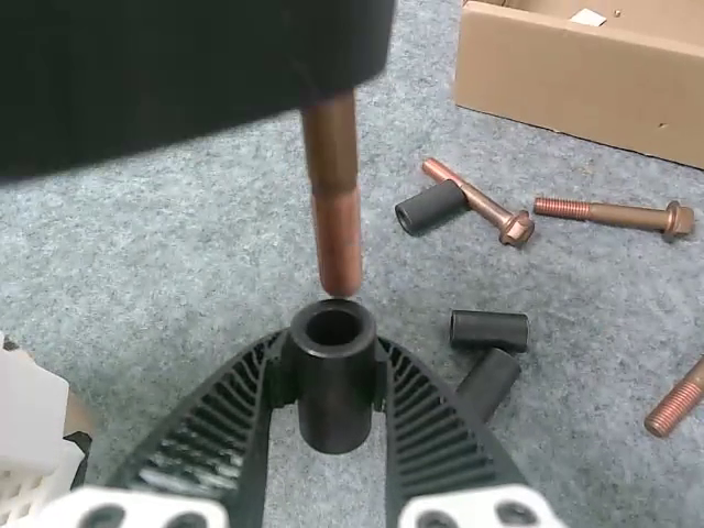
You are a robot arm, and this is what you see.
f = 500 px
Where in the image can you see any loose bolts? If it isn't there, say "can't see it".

<677, 403>

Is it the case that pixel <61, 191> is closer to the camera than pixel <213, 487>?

No

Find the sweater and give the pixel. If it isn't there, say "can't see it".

can't see it

